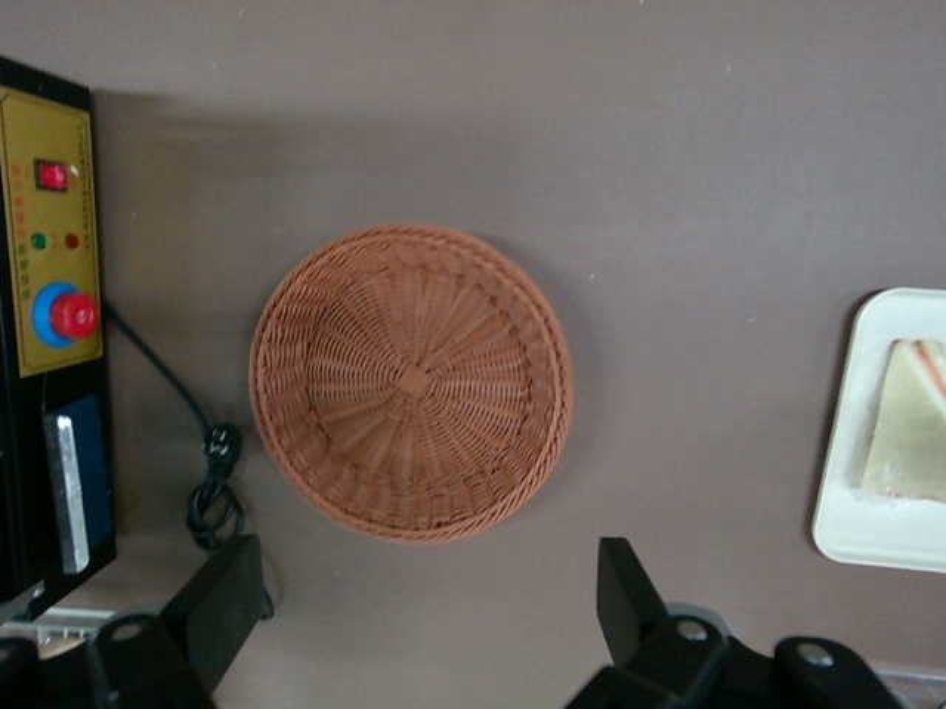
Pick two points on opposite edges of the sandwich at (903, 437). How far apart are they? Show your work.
True size ≈ 15.1 cm
Opposite edges: (903, 340), (903, 497)
Size in the image = 497 − 340 = 157 px
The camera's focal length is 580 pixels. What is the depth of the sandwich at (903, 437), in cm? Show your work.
Depth = focal length × true size / size in the image = 580 × 15.1 / 157 = 55.8 cm
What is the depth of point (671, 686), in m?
0.089
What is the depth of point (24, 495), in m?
0.492
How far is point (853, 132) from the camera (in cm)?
48.4
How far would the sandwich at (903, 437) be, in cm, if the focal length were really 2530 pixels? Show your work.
Depth = focal length × true size / size in the image = 2530 × 15.1 / 157 = 243.3 cm
